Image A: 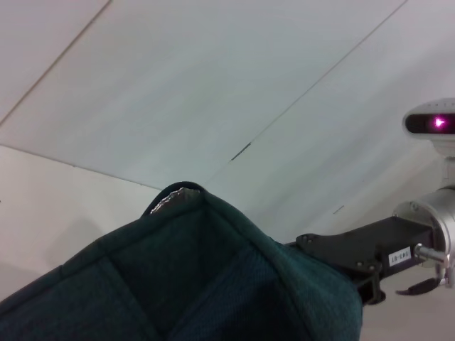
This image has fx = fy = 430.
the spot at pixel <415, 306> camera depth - 141 cm
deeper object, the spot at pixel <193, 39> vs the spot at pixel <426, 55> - the spot at pixel <426, 55>
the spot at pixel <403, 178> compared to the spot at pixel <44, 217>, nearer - the spot at pixel <44, 217>
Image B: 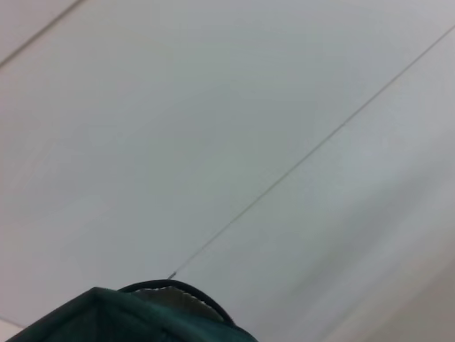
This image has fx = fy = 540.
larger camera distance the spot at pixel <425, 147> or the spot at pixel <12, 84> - the spot at pixel <425, 147>
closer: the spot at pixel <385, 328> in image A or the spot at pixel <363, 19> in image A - the spot at pixel <363, 19> in image A
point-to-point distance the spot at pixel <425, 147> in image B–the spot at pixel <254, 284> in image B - 36 cm
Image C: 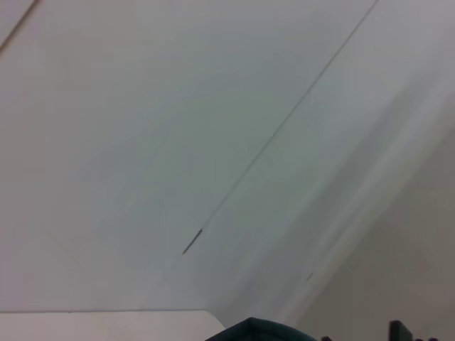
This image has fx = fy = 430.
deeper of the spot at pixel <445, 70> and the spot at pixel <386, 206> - the spot at pixel <386, 206>
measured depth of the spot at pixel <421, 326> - 136 cm
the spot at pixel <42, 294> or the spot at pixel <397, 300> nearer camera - the spot at pixel <42, 294>
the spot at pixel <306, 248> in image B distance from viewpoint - 86 cm
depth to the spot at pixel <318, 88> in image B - 60 cm
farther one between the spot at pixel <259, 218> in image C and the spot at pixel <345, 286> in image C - the spot at pixel <345, 286> in image C
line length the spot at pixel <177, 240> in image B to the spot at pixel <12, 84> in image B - 29 cm
